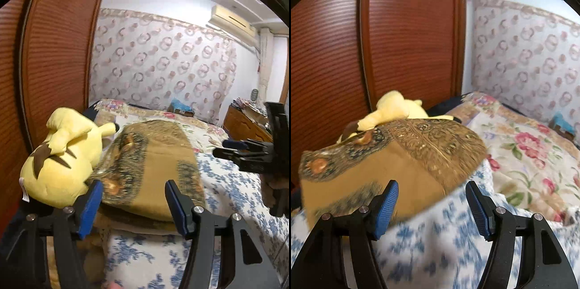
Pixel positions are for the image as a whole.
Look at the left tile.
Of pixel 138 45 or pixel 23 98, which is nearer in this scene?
pixel 23 98

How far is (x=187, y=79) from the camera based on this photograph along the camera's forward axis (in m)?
1.782

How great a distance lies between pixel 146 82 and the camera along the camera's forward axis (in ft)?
5.990

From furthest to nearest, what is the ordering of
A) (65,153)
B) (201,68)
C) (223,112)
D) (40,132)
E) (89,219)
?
(223,112)
(201,68)
(40,132)
(65,153)
(89,219)

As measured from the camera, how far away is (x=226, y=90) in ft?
5.868

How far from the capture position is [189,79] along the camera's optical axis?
177.9cm

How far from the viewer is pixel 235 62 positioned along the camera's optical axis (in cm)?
151.6

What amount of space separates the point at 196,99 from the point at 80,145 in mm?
1965

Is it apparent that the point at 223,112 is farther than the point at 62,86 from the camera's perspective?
Yes

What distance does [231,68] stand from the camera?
158.8cm

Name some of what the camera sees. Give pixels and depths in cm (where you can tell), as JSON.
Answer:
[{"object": "reddish wooden slatted wardrobe door", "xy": [2, 100]}, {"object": "blue-flowered white sheet", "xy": [238, 191], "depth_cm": 26.3}, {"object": "brown patterned cloth", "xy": [154, 169], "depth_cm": 22.2}, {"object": "wooden cabinet", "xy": [244, 126], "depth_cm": 155.2}, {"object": "air conditioner", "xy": [231, 20]}, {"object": "yellow plush toy", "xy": [62, 160], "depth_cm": 31.1}]

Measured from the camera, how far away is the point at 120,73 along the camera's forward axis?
68.59 inches

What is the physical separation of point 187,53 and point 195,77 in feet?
1.274

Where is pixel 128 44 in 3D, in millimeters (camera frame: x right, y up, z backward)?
(-197, 1388, -1506)

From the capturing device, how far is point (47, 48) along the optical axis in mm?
362

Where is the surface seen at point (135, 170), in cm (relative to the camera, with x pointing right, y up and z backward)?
(-1.3, -4.1, -21.0)

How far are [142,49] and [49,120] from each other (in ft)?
5.693

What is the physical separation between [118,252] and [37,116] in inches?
23.81
